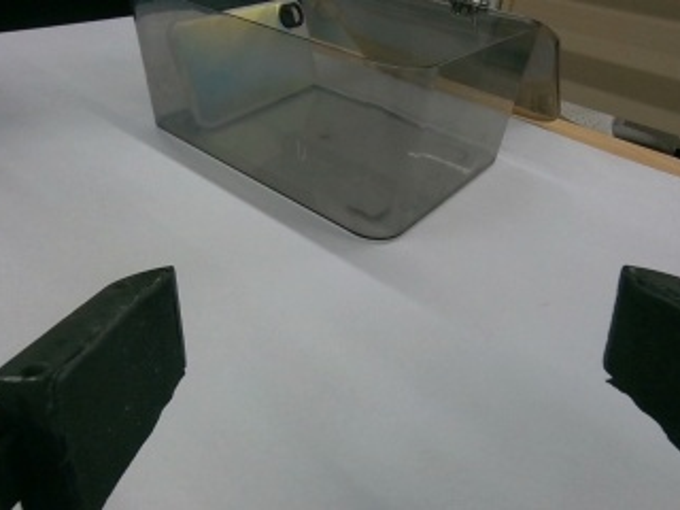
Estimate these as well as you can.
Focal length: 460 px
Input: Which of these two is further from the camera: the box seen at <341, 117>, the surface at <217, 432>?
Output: The box seen at <341, 117> lies farther out.
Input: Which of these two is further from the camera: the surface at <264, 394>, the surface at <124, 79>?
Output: The surface at <124, 79> lies farther out.
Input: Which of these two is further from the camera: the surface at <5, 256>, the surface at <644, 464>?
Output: The surface at <5, 256> lies farther out.
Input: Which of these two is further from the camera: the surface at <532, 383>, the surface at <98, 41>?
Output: The surface at <98, 41> lies farther out.
